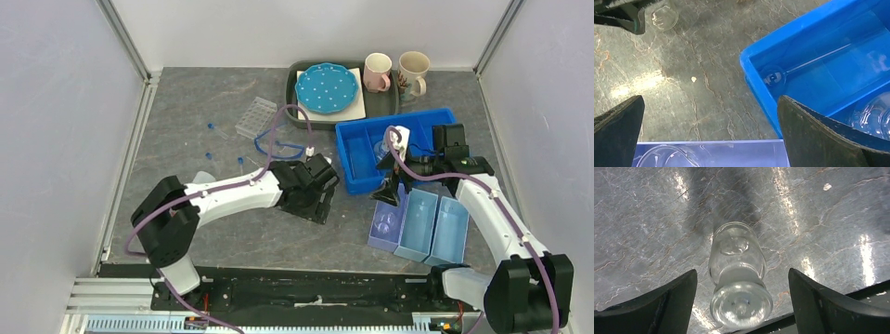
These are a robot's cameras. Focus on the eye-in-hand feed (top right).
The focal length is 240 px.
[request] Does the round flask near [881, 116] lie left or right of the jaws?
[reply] right
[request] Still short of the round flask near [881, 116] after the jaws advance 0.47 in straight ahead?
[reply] Yes
